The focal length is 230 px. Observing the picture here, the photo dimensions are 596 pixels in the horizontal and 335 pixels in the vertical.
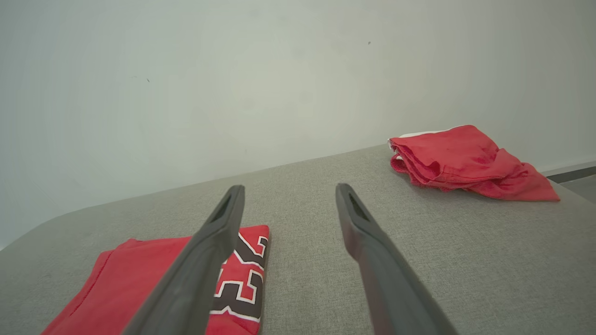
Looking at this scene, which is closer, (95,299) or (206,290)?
(206,290)

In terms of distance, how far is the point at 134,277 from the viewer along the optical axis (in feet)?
0.80

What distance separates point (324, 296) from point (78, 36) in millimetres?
806

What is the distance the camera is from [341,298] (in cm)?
20.6

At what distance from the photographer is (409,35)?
1.802 ft

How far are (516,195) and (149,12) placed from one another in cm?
77.7

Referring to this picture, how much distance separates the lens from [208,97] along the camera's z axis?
612 mm

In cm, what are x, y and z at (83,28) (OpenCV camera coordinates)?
(-53.3, -34.6, 54.0)

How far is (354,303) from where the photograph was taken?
0.657 feet

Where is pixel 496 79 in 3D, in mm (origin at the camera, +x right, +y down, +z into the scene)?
(532, -232, 591)

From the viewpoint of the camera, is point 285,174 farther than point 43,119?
No

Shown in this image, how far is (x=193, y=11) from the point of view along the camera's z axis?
528 mm

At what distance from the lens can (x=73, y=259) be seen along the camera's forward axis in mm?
332

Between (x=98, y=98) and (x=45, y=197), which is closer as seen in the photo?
(x=98, y=98)

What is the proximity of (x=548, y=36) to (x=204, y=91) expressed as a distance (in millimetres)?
903

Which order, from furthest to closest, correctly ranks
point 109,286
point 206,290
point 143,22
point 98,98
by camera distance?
point 98,98 > point 143,22 > point 109,286 > point 206,290

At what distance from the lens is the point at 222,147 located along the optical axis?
2.202 ft

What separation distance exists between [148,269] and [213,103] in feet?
1.54

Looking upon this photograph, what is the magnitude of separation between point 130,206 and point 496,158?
25.15 inches

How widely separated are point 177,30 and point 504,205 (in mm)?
712

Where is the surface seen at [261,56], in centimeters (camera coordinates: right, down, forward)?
(-8.8, -27.6, 56.9)

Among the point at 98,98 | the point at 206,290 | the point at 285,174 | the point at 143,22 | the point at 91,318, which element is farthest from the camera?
the point at 98,98

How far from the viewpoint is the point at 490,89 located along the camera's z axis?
1.976 feet
